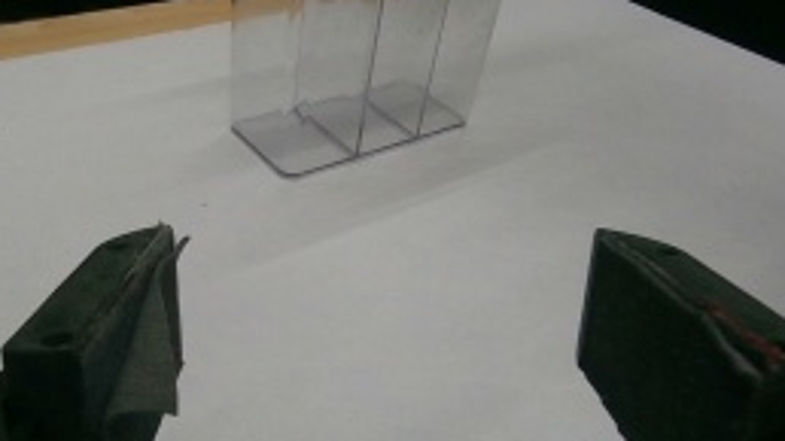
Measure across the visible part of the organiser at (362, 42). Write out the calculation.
Real span ≈ 13.2 cm
Opposite edges: (232, 42), (488, 42)
Apparent span = 488 − 232 = 256 px
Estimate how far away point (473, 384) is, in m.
0.24
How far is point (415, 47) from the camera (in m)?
0.32
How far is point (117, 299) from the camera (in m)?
0.08
